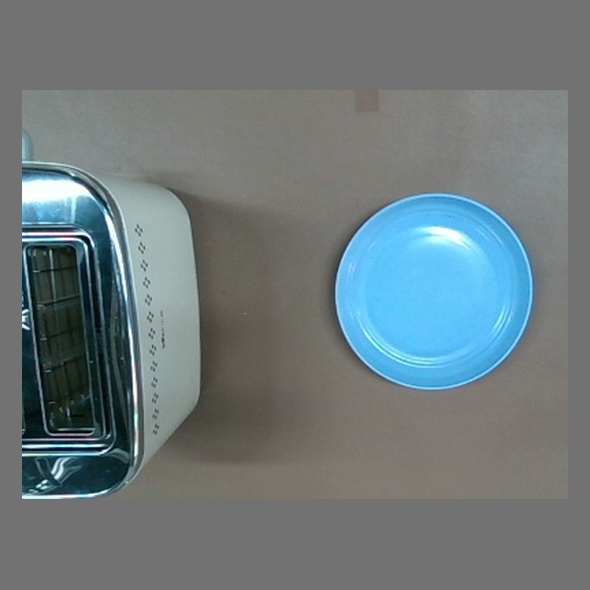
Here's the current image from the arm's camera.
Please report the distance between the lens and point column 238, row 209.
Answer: 55.4 centimeters
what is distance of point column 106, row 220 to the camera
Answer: 38.0 centimeters
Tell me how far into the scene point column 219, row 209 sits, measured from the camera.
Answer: 55.5 centimeters
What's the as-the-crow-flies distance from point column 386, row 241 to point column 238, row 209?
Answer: 15.3 centimeters
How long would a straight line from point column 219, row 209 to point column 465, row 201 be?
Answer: 24.6 centimeters
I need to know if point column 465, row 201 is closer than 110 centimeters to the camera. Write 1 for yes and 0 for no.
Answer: 1
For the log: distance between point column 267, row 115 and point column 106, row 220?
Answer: 22.7 centimeters
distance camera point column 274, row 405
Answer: 57.6 centimeters
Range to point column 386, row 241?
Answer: 53.2 centimeters
